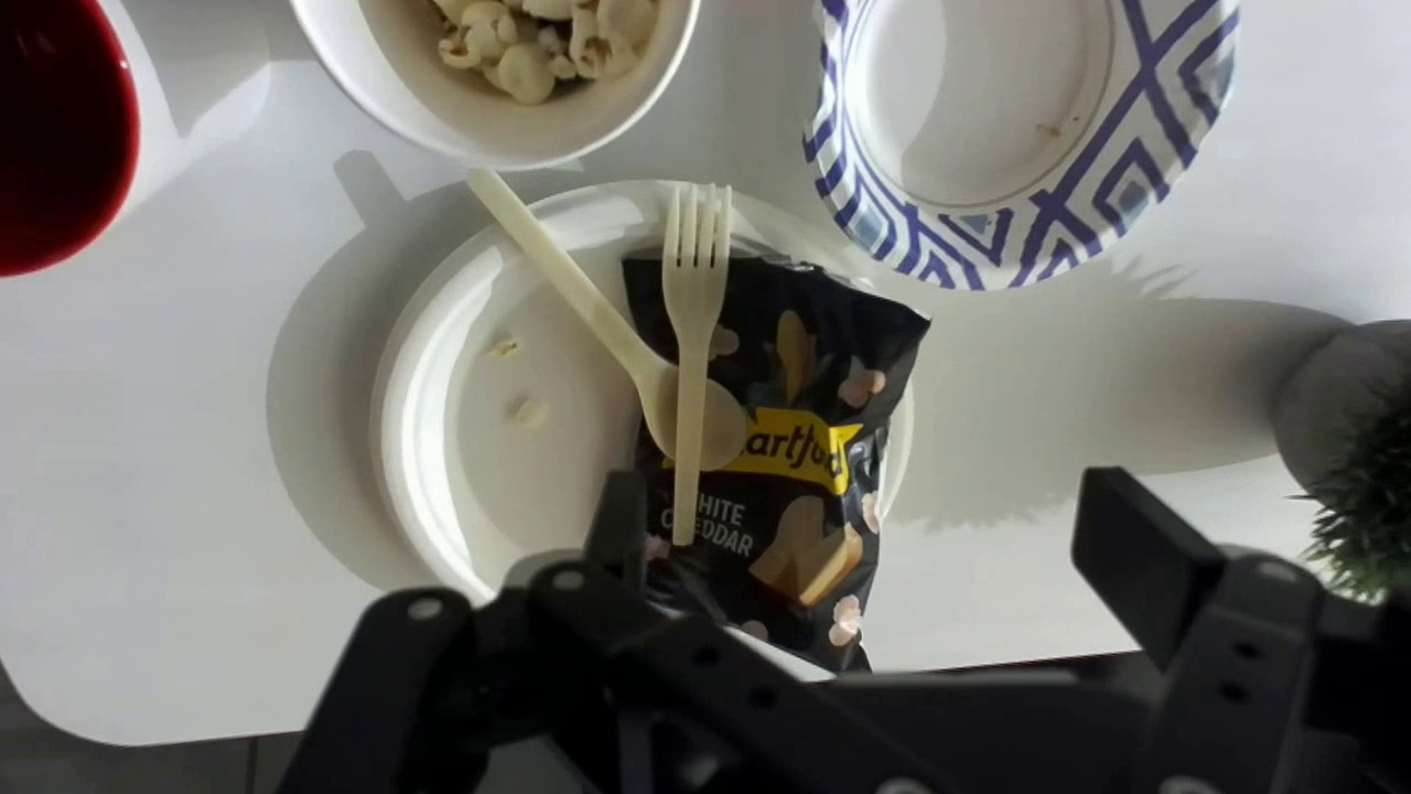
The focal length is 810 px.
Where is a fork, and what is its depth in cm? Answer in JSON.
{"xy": [698, 244], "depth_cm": 30.1}
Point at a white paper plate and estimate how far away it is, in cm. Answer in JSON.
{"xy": [492, 483], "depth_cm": 35.8}
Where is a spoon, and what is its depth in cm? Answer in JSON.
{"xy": [648, 367], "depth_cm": 31.2}
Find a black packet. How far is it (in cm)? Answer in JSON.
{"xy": [816, 343], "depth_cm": 29.9}
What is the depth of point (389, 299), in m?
0.316
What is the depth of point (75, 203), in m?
0.212
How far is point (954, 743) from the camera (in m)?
0.086
